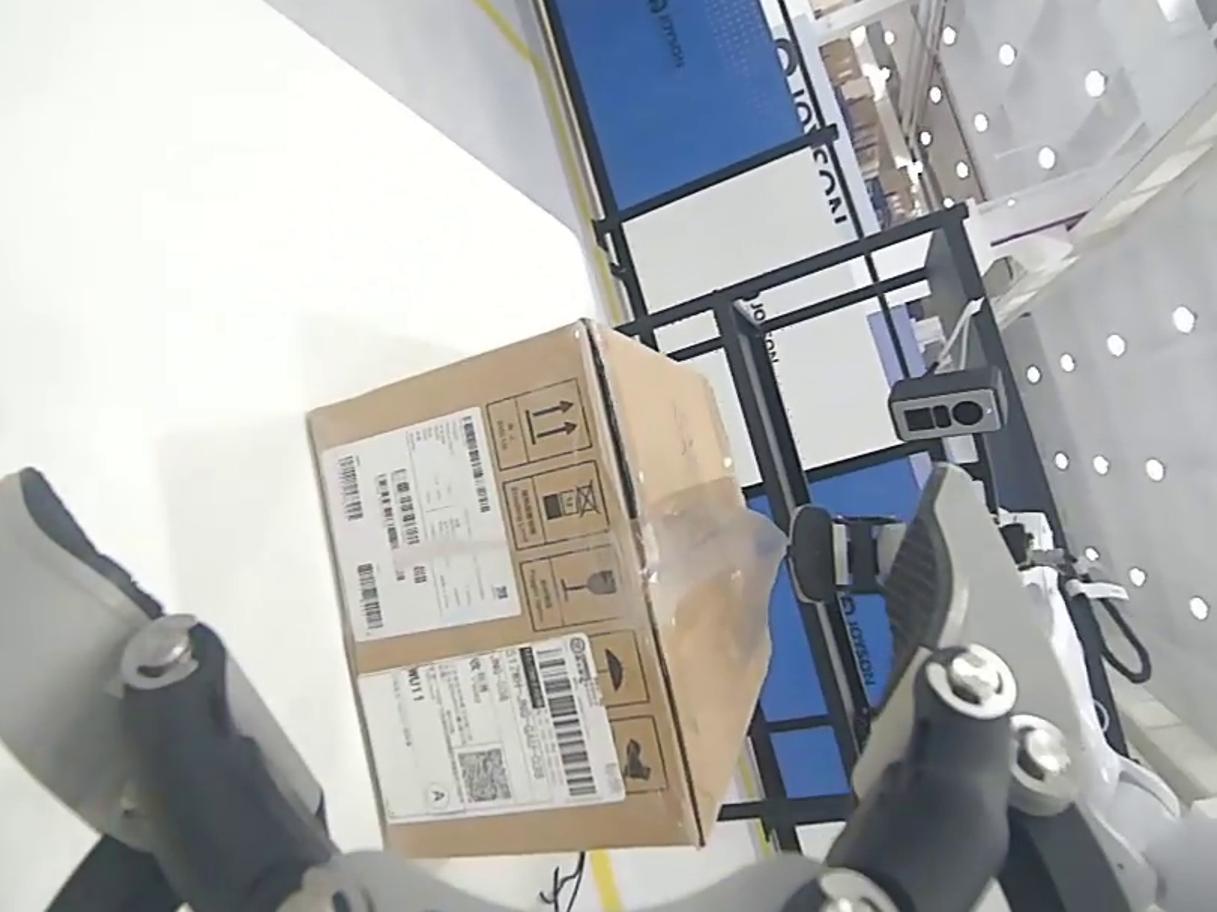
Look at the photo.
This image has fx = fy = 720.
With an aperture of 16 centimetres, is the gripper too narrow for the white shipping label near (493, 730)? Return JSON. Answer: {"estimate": false}
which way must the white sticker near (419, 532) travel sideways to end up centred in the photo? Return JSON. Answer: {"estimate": "right"}
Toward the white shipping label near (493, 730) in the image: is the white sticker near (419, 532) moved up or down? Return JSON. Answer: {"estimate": "down"}
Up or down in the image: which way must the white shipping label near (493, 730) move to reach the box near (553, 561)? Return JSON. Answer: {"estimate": "up"}
